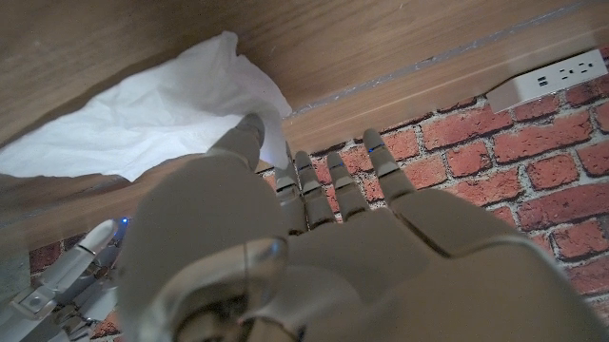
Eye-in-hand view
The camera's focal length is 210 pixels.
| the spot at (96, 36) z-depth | 90 mm |
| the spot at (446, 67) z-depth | 248 mm |
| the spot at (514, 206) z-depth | 443 mm |
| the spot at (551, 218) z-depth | 434 mm |
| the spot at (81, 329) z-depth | 201 mm |
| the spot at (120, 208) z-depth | 416 mm |
